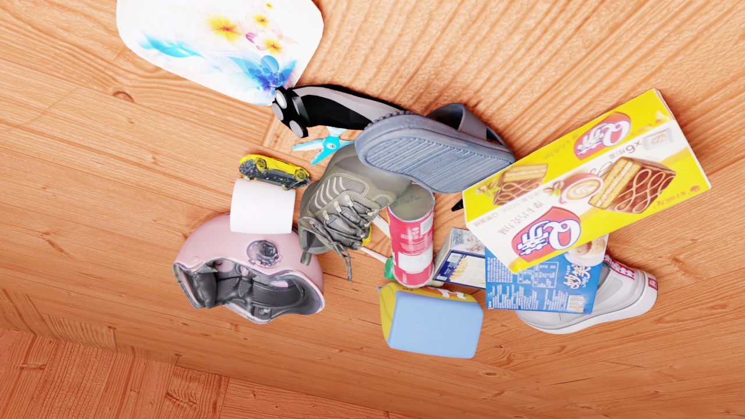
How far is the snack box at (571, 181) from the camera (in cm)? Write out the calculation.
Opposite edges: (482, 242), (684, 136)
Actual size across the line of sight ≈ 25.3 cm
Apparent size = √((684 − 482)² + (242 − 136)²) = 228 px
Focal length ≈ 530 px
Distance = focal length × actual size ÷ apparent size = 530 × 25.3 ÷ 228 = 58.8 cm
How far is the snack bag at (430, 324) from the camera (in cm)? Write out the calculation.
Opposite edges: (380, 314), (481, 328)
Actual size across the line of sight ≈ 18.9 cm
Apparent size = √((481 − 380)² + (328 − 314)²) = 102 px
Distance = focal length × actual size ÷ apparent size = 530 × 18.9 ÷ 102 = 98.2 cm
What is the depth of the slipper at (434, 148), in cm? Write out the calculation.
Opposite edges: (361, 162), (500, 137)
Actual size across the line of sight ≈ 15.3 cm
Apparent size = √((500 − 361)² + (162 − 137)²) = 141 px
Distance = focal length × actual size ÷ apparent size = 530 × 15.3 ÷ 141 = 57.5 cm
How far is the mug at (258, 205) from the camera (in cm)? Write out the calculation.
Opposite edges: (230, 206), (294, 206)
Actual size across the line of sight ≈ 9.8 cm
Apparent size = 294 − 230 = 64 px
Distance = focal length × actual size ÷ apparent size = 530 × 9.8 ÷ 64 = 81.2 cm
